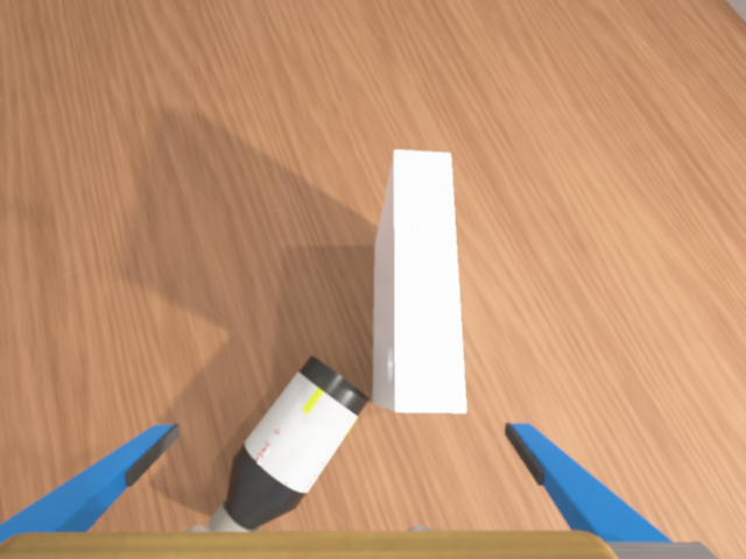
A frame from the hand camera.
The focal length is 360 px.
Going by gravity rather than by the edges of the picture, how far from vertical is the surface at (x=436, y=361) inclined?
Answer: 90 deg
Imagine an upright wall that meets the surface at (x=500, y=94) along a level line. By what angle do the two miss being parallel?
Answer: 90 deg
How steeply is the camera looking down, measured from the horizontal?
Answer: 72 deg
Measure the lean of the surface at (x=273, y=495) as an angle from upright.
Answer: 69 deg
